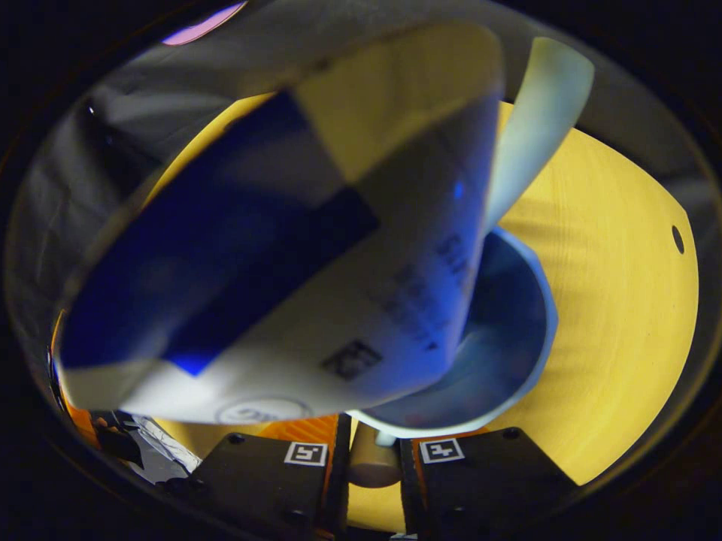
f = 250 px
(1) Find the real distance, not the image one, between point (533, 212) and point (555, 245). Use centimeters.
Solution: 4.1 centimetres
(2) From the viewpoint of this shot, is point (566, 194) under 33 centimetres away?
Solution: Yes
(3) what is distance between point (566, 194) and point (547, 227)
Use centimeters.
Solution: 6.2 centimetres
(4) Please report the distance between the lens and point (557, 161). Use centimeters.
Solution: 18.3 centimetres
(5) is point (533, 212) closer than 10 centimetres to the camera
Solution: No
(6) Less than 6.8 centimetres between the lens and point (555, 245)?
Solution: No
